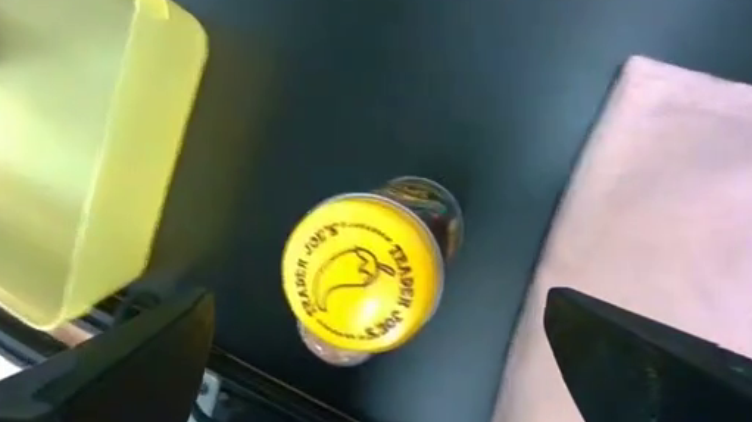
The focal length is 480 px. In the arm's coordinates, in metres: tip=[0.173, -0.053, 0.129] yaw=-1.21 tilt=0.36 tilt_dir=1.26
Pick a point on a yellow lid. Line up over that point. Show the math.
Yellow lid: at (361, 258)
Where the gripper would land: (402, 278)
Offset right in the image: about -0.012 m
Offset up in the image: about 0.006 m
Image right, in the arm's axes = (cos(yaw), sin(yaw)) = (cos(-1.21), sin(-1.21)) = (0.353, -0.936)
Image up, in the arm's axes = (-sin(yaw), cos(yaw)) = (0.936, 0.353)
Move = offset right * image right + offset up * image up = -0.012 * (0.353, -0.936) + 0.006 * (0.936, 0.353) = (0.001, 0.013) m
Target = tip + move = (0.173, -0.053) + (0.001, 0.013) = (0.174, -0.040) m
Distance to move = sqrt(0.001^2 + 0.013^2) = 0.013 m
Already lined up (within 0.02 m)? 0.013 < 0.02, so yes
